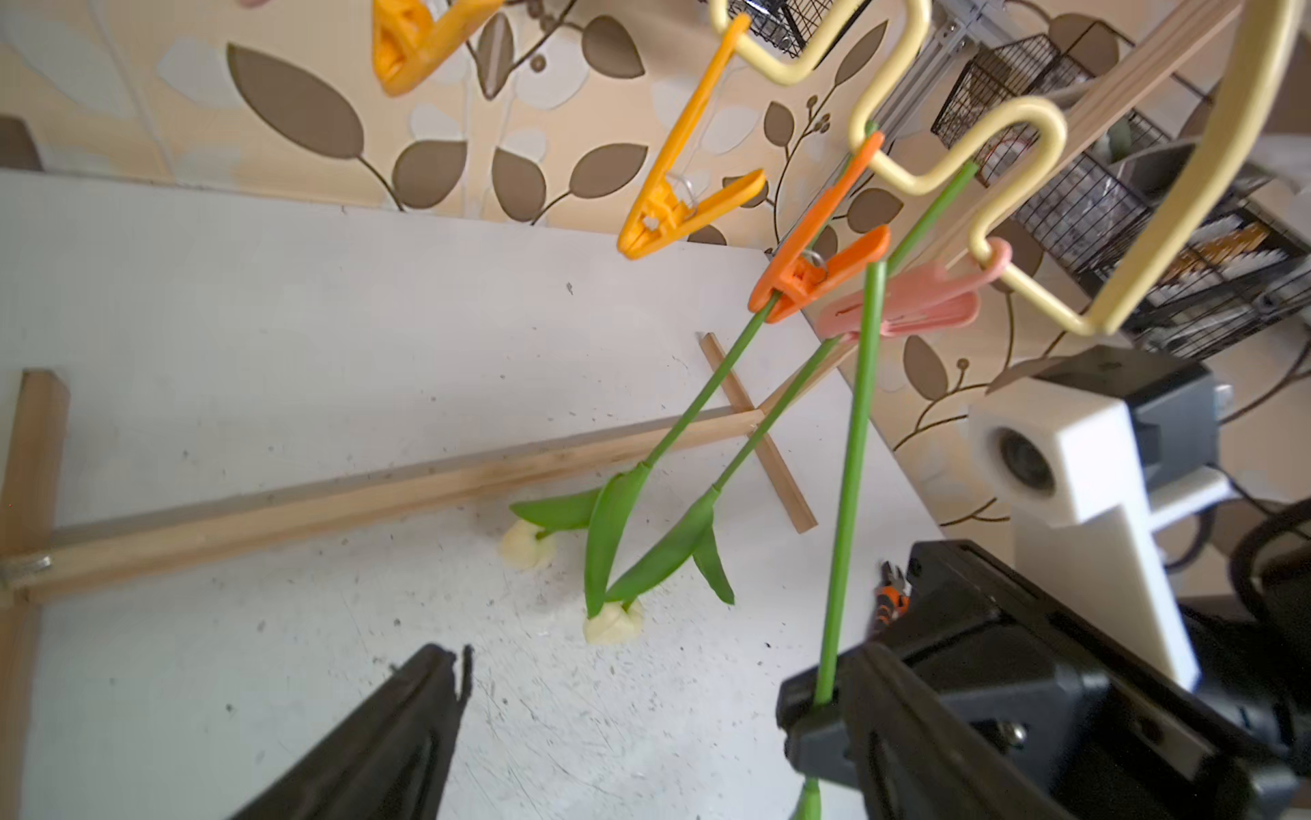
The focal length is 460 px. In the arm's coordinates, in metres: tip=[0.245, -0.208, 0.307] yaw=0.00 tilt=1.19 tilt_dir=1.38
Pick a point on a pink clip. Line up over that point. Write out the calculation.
Pink clip: pixel (914, 309)
Spot straight below the gripper: (467, 763)
Error right in the image: about 0.094 m
Error up in the image: about 0.117 m
Image right, in the arm's axes = (cos(yaw), sin(yaw)) = (cos(0.00), sin(0.00)) = (1.000, 0.000)
Image up, in the arm's axes = (-sin(yaw), cos(yaw)) = (0.000, 1.000)
Move = error right * image right + error up * image up = 0.094 * (1.000, 0.000) + 0.117 * (0.000, 1.000) = (0.094, 0.117) m
Target = tip + move = (0.245, -0.208) + (0.094, 0.117) = (0.339, -0.091) m
Length of the move = sqrt(0.094^2 + 0.117^2) = 0.150 m
Lined up before moving (within 0.02 m)? 0.150 >= 0.02, so no
